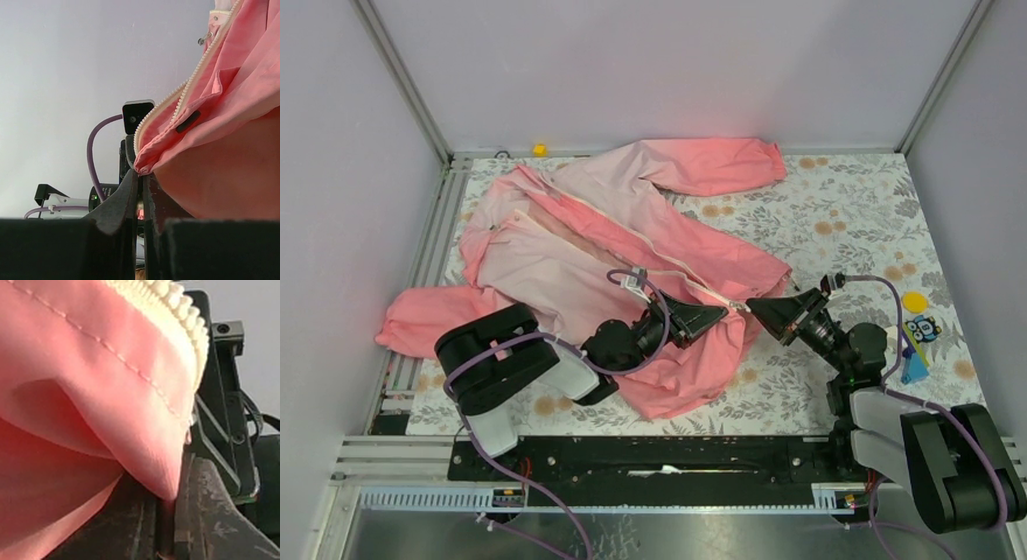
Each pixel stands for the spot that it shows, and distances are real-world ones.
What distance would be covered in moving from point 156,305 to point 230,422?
0.528ft

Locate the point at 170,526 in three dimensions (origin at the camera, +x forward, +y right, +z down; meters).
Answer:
(0.108, 0.006, 0.018)

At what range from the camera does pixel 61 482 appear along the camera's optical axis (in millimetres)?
129

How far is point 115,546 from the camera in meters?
0.090

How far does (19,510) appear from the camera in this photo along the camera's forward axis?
0.132 meters

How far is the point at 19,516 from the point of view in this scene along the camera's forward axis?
13.2 centimetres

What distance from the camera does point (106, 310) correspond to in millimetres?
104

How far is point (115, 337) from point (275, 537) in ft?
0.879

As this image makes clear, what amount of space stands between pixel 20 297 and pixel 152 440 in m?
0.032

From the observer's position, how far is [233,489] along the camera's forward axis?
24.5cm

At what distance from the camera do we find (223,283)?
0.646 metres

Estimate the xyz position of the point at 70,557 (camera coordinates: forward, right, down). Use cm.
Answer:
(8.5, -0.9, 1.9)

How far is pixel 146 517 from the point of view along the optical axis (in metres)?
0.103

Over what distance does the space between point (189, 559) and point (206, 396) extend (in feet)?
0.596

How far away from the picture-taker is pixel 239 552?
0.086 meters

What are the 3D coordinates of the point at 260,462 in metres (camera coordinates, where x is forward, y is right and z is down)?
(0.332, 0.066, 0.023)
